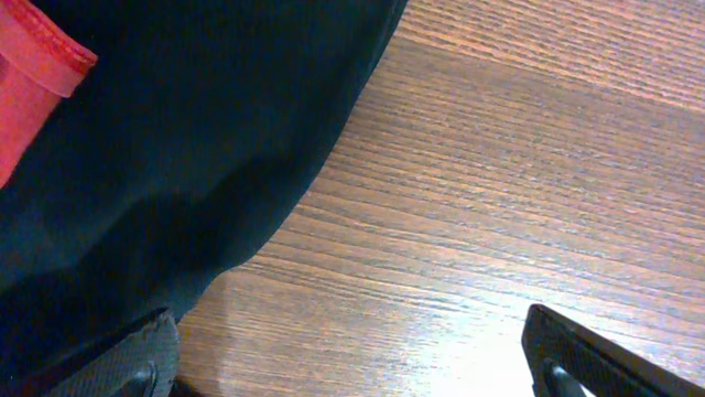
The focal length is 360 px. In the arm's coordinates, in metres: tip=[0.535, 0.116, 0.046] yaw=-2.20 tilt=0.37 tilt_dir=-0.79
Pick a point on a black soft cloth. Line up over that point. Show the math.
Black soft cloth: pixel (166, 145)
Spot straight below the gripper: (342, 271)
Error right in the picture: about -0.063 m
Error up in the picture: about 0.048 m
Picture right, in the arm's axes = (cos(yaw), sin(yaw)) = (cos(-2.20), sin(-2.20)) = (-0.589, -0.808)
Picture up, in the arm's axes = (-sin(yaw), cos(yaw)) = (0.808, -0.589)
Move = error right * picture right + error up * picture up = -0.063 * (-0.589, -0.808) + 0.048 * (0.808, -0.589) = (0.076, 0.023) m
New position = tip + move = (0.535, 0.116) + (0.076, 0.023) = (0.611, 0.139) m
Length of the move = sqrt(0.076^2 + 0.023^2) = 0.079 m
Lined up before moving (within 0.02 m)? 0.079 >= 0.02, so no
